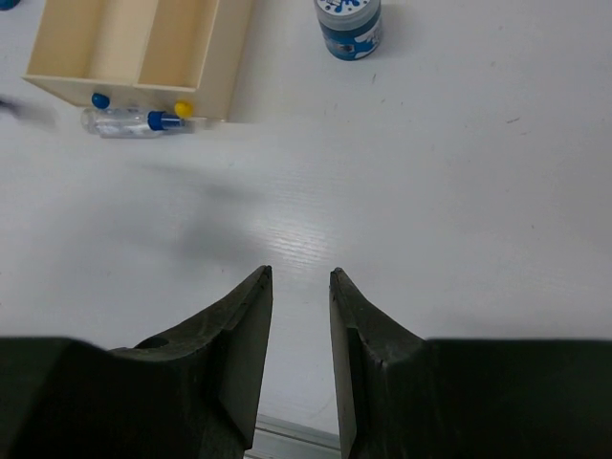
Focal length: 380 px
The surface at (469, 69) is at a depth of 15.1 inches.
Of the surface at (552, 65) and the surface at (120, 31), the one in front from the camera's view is the surface at (552, 65).
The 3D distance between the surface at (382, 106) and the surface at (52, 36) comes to 15.7 inches.
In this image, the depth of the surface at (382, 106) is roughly 15.7 inches.
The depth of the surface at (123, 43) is 19.0 inches.
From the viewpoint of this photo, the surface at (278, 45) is 17.1 inches away.
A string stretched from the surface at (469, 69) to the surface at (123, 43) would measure 16.7 inches.
